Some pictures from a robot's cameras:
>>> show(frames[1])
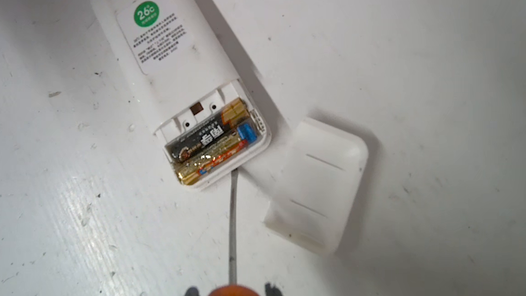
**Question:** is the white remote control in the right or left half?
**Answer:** Left

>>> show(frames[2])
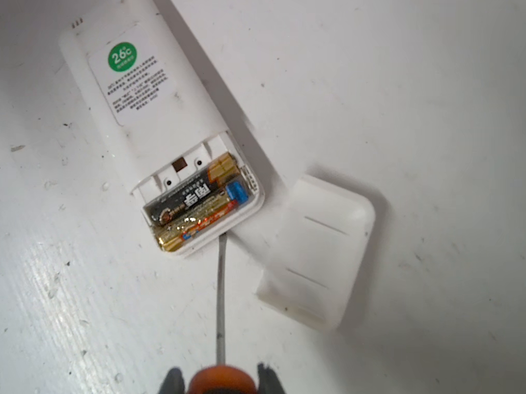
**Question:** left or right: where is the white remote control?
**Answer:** Left

